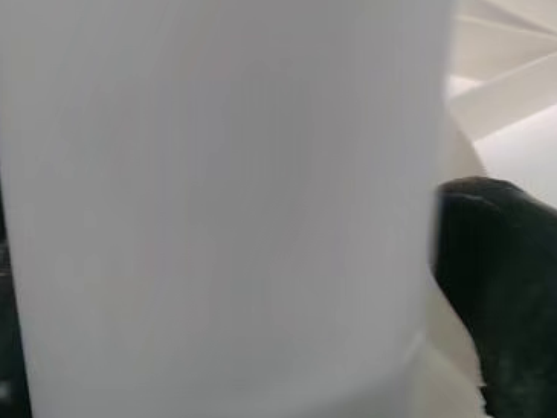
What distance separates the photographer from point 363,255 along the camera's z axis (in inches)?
2.43

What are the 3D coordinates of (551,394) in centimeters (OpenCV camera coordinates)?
(2.8, 1.9, 6.9)

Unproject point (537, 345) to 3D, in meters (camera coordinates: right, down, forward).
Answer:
(0.028, 0.015, 0.071)

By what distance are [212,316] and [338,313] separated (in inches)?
0.49

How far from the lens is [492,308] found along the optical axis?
0.078 metres

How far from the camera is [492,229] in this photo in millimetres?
80

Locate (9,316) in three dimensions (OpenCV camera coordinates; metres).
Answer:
(-0.028, 0.011, 0.063)

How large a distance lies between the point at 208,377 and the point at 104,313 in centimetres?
1.2

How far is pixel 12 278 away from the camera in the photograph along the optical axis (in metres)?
0.066

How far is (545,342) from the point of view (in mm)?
70

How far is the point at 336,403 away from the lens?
0.214ft

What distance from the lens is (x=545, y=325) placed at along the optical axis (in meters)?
0.070

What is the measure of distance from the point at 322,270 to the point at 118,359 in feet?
0.071

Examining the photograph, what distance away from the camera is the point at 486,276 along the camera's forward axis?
0.079 m

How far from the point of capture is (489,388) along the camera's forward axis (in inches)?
3.16
